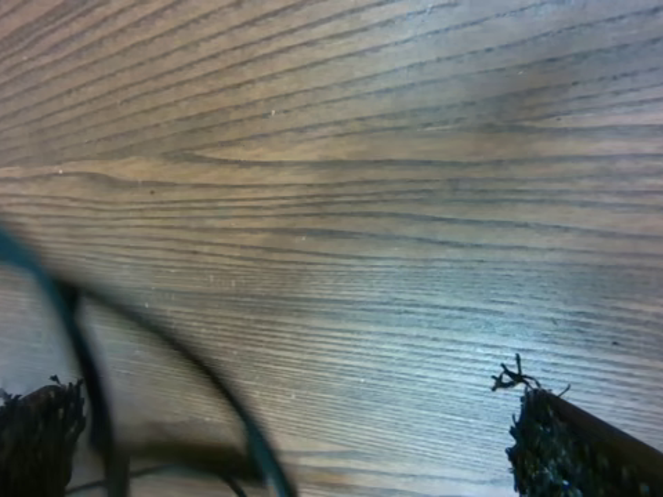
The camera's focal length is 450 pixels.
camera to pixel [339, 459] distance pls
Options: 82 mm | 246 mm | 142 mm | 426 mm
246 mm
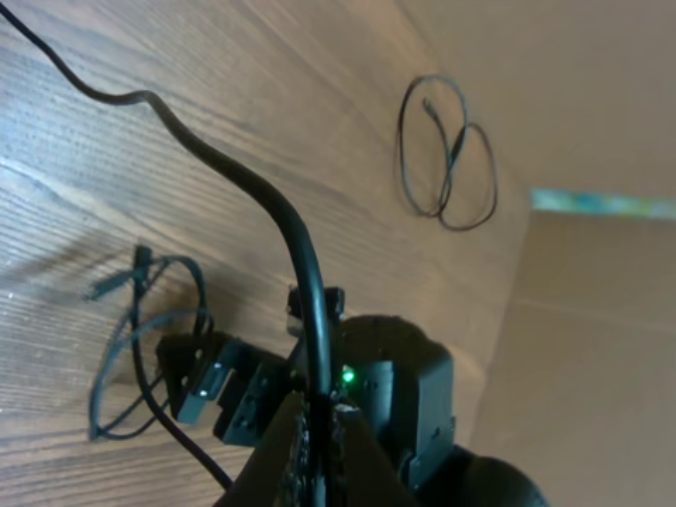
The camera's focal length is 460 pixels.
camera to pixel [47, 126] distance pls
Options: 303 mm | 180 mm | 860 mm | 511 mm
303 mm
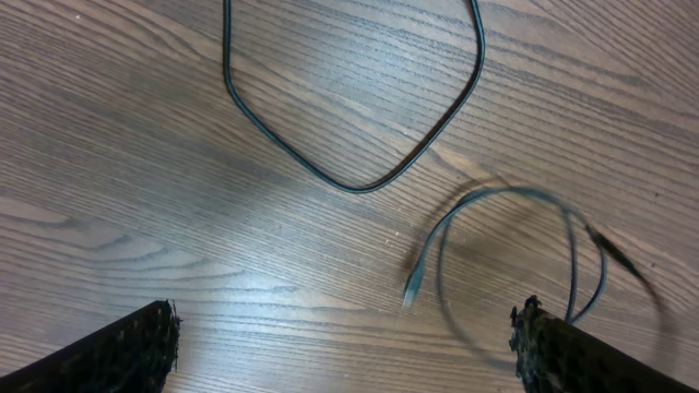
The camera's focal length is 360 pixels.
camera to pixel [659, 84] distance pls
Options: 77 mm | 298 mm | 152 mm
298 mm
